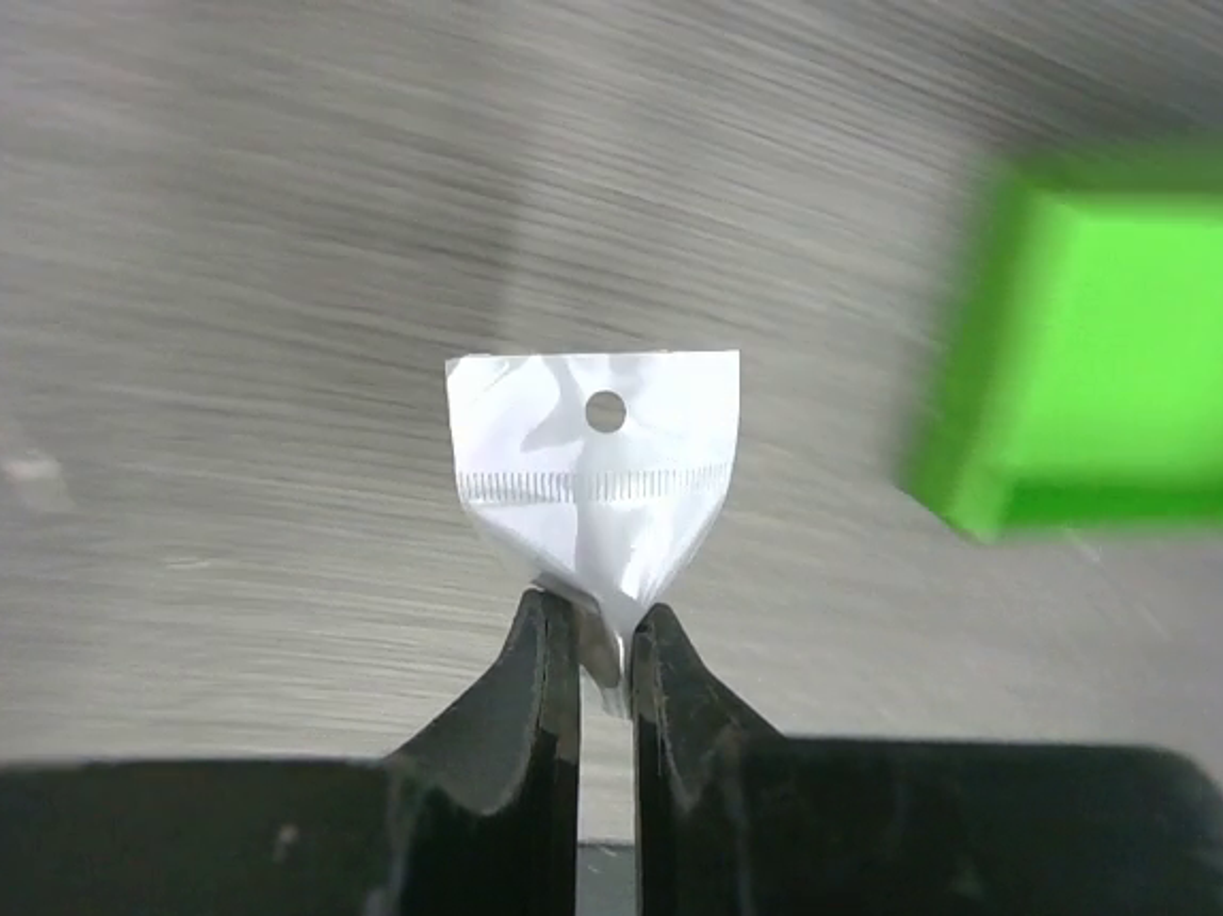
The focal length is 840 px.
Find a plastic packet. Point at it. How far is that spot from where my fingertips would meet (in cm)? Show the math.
Where the fingertips would meet: pixel (605, 618), depth ≈ 14.9 cm
Plastic packet: pixel (595, 459), depth ≈ 12.7 cm
Ahead = object depth − fingertip depth = 12.7 − 14.9 = -2.2 cm
Right of the fingertips ≈ -0.1 cm
Down from the fingertips ≈ -2.7 cm
Total distance = √(ahead² + right² + down²) = √((-2.2)² + (-0.1)² + (-2.7)²) = 3.5 cm
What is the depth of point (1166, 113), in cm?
18.7
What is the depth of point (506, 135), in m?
0.159
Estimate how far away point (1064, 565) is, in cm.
24.7
